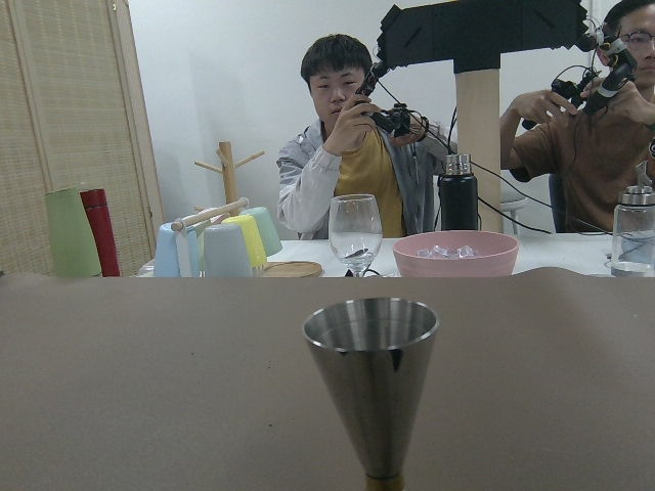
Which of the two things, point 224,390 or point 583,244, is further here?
point 583,244

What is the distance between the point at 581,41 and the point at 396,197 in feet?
1.883

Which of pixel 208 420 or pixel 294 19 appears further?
pixel 294 19

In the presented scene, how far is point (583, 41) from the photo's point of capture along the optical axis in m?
1.014

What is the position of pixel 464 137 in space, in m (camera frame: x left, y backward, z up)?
(-0.314, -1.100, 0.256)

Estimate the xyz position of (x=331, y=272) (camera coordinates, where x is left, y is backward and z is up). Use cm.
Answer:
(-0.6, -101.3, -5.2)

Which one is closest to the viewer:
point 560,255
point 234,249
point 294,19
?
point 234,249

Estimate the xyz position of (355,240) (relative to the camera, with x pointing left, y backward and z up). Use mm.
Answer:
(-39, -664, 10)

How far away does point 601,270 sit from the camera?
86.7 cm

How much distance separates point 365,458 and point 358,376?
4.0 cm

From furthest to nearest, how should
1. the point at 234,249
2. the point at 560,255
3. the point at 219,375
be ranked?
the point at 560,255
the point at 234,249
the point at 219,375

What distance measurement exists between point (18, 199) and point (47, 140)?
238mm

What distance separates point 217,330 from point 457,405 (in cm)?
25.4

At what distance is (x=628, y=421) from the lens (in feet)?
0.920

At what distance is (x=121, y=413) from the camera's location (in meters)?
0.337

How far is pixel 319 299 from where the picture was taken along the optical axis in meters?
0.540

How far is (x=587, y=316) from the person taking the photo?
16.95 inches

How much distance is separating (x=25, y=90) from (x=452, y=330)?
1.546 meters

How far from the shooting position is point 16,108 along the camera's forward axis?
140.5cm

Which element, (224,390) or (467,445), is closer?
(467,445)

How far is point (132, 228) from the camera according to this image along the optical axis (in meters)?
1.862

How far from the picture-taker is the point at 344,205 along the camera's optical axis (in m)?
0.657

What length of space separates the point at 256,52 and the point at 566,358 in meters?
2.422
